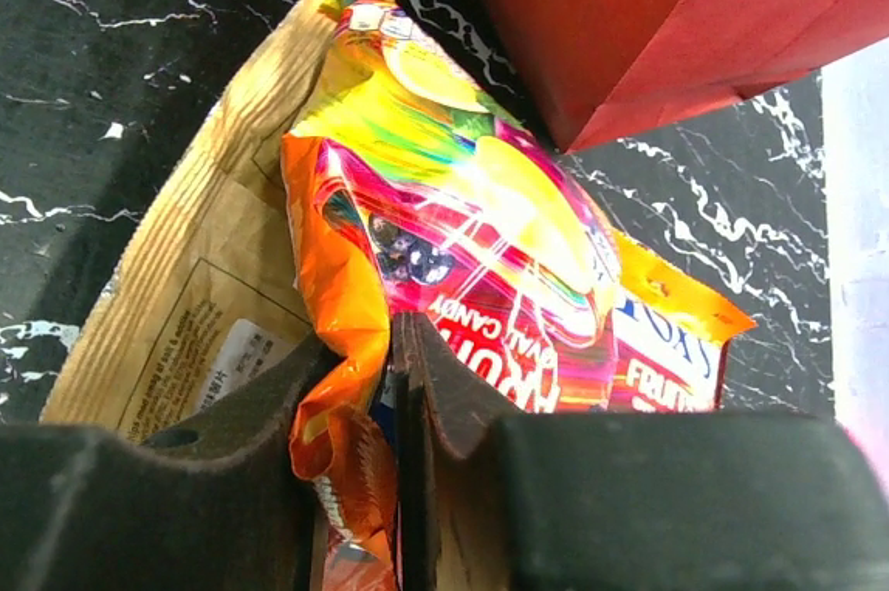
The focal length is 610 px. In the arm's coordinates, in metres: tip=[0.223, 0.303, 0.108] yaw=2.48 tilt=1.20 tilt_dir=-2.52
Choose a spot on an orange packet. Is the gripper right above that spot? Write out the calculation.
Orange packet: pixel (333, 288)
Going straight down, the gripper lands at: (370, 321)
Offset right in the picture ≈ -0.019 m
Offset up in the picture ≈ 0.004 m
Picture right, in the arm's axes = (cos(yaw), sin(yaw)) = (cos(2.48), sin(2.48)) = (-0.789, 0.614)
Picture up, in the arm's axes = (-sin(yaw), cos(yaw)) = (-0.614, -0.789)
Move = offset right × picture right + offset up × picture up = -0.019 × (-0.789, 0.614) + 0.004 × (-0.614, -0.789) = (0.013, -0.015) m
Target = tip + move = (0.223, 0.303) + (0.013, -0.015) = (0.236, 0.288) m
Distance to move = √(0.013² + (-0.015)²) = 0.01985 m
Lined up (within 0.02 m)? 0.01985 < 0.02, so yes
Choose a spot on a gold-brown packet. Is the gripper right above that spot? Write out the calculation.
Gold-brown packet: pixel (185, 294)
Going straight down, the gripper lands at: (370, 321)
Offset right in the picture ≈ -0.032 m
Offset up in the picture ≈ 0.009 m
Picture right, in the arm's axes = (cos(yaw), sin(yaw)) = (cos(2.48), sin(2.48)) = (-0.789, 0.614)
Picture up, in the arm's axes = (-sin(yaw), cos(yaw)) = (-0.614, -0.789)
Move = offset right × picture right + offset up × picture up = -0.032 × (-0.789, 0.614) + 0.009 × (-0.614, -0.789) = (0.020, -0.027) m
Target = tip + move = (0.223, 0.303) + (0.020, -0.027) = (0.243, 0.276) m
Distance to move = √(0.020² + (-0.027)²) = 0.034 m
Lined up (within 0.02 m)? 0.034 ≥ 0.02, so no
